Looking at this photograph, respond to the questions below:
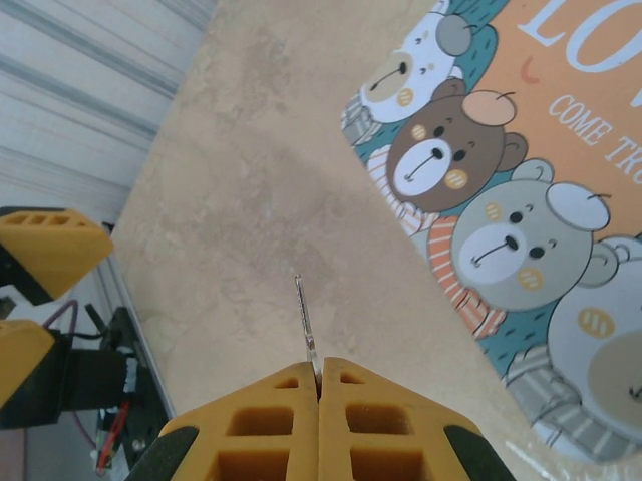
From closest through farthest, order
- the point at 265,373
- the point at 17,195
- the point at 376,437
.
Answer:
1. the point at 376,437
2. the point at 265,373
3. the point at 17,195

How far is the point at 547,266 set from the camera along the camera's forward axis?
0.122 meters

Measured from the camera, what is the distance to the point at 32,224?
0.741ft

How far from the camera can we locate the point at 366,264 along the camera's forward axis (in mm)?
262

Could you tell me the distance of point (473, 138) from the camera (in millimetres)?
149

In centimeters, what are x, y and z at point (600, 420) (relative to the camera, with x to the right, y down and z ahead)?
(7.5, 4.8, 10.4)

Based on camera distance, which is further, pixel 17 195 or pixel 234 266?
pixel 17 195

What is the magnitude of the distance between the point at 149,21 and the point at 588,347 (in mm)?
661

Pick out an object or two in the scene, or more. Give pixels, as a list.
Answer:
- key [305, 324]

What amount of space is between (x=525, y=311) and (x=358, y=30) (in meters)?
0.283

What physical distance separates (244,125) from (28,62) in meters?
0.343

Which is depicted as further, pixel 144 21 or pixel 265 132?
pixel 144 21

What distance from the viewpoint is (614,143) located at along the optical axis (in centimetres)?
11.7

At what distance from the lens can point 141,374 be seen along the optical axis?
421 mm

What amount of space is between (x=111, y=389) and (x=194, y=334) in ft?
0.376

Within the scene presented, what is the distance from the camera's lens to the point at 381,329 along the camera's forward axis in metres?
0.242

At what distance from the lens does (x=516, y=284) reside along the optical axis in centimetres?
12.7

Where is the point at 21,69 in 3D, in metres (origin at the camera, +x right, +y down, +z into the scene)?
(-0.393, -0.223, 0.519)
